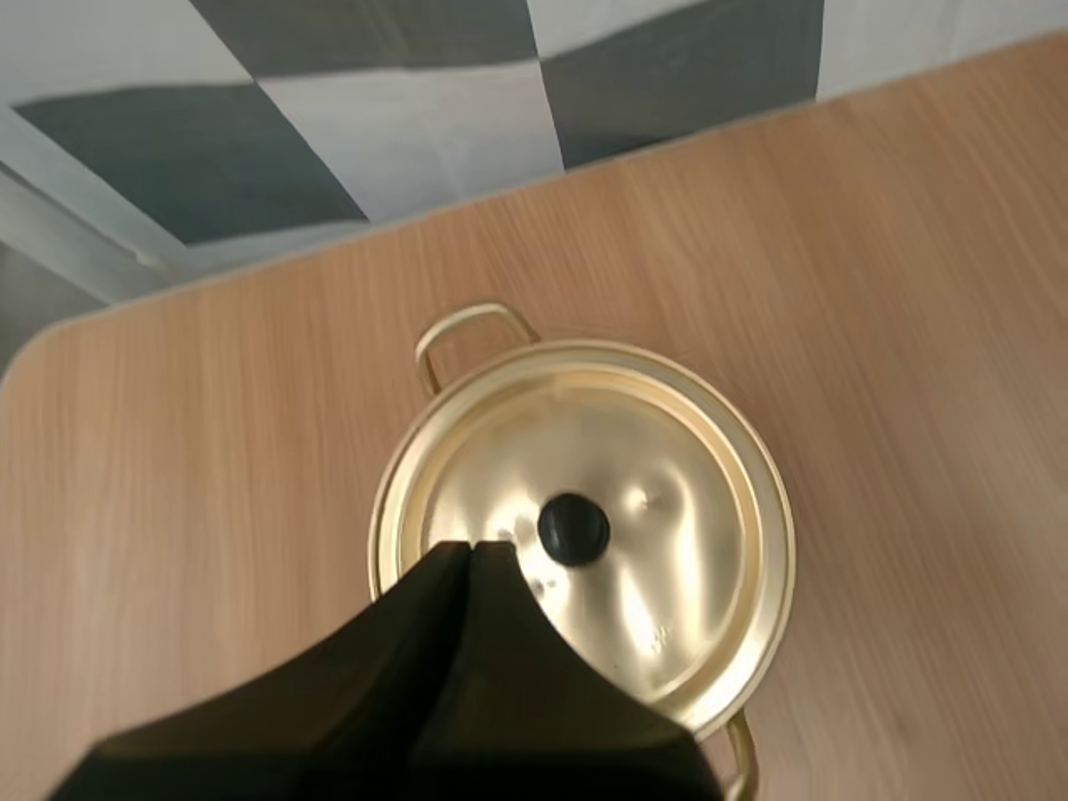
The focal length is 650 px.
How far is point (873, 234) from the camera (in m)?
0.36
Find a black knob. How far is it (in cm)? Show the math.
Position in the image: (573, 524)
Edge pixels: (546, 503), (599, 556)
Span in the image = √((599 − 546)² + (556 − 503)²) = 75 px
True span ≈ 2.7 cm
Depth = focal length × true span / span in the image = 650 × 2.7 / 75 = 23.4 cm
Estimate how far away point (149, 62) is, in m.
0.34
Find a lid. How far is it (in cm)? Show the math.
Position in the image: (685, 541)
Edge pixels: (410, 431), (790, 591)
Span in the image = √((790 − 410)² + (591 − 431)²) = 412 px
True span ≈ 16.9 cm
Depth = focal length × true span / span in the image = 650 × 16.9 / 412 = 26.7 cm
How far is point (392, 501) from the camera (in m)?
0.28
